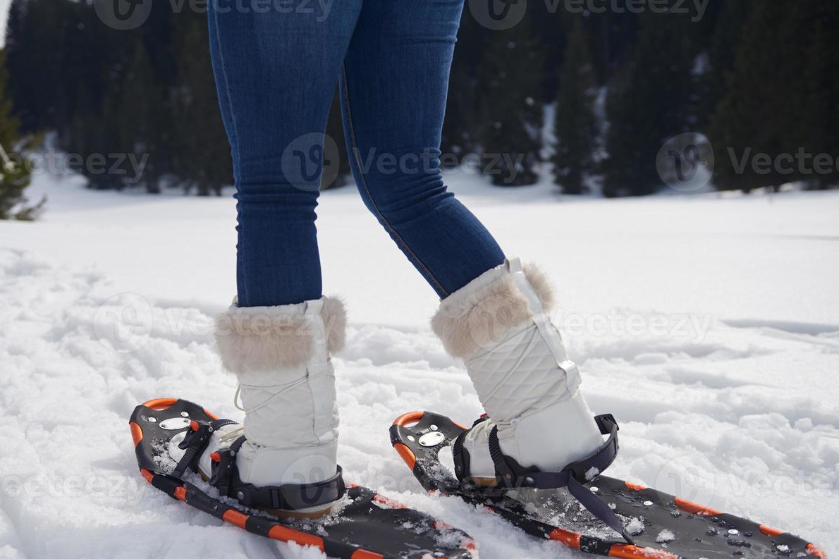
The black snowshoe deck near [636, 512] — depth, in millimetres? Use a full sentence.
The depth of the black snowshoe deck near [636, 512] is 1193 mm.
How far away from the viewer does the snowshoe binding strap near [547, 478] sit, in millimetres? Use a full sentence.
From the lens, the snowshoe binding strap near [547, 478] is about 1169 mm away.
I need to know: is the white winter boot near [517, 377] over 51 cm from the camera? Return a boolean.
True
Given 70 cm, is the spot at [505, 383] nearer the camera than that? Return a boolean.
False
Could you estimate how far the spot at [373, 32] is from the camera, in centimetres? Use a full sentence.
The spot at [373, 32] appears at a camera distance of 118.8 cm.
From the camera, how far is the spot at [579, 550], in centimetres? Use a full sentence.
The range from the camera to the spot at [579, 550] is 114.1 cm.
